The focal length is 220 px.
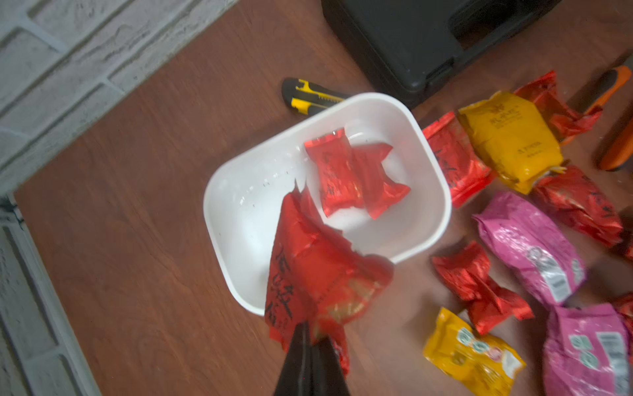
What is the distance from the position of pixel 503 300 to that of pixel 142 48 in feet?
1.873

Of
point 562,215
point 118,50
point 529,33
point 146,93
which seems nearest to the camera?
point 562,215

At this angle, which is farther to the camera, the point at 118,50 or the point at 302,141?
the point at 118,50

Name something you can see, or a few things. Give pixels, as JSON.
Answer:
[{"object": "red tea bag", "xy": [318, 274]}]

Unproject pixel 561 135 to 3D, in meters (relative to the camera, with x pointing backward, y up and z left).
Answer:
(-0.244, 0.070, -0.276)

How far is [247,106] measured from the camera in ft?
1.108

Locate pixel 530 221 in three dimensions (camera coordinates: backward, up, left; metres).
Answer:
(-0.240, -0.019, -0.238)

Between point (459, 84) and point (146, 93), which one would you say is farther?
point (146, 93)

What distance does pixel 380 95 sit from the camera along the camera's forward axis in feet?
0.788

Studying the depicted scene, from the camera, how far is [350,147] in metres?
0.287

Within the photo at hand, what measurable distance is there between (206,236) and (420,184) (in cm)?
29.9

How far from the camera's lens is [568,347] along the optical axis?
22.5 centimetres

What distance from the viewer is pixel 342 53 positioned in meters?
0.320

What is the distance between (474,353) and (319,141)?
28.8cm

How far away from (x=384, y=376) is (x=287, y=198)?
285 mm

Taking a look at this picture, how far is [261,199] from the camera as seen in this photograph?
318mm

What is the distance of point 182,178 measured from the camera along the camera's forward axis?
34.4 centimetres

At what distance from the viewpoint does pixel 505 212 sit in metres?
0.244
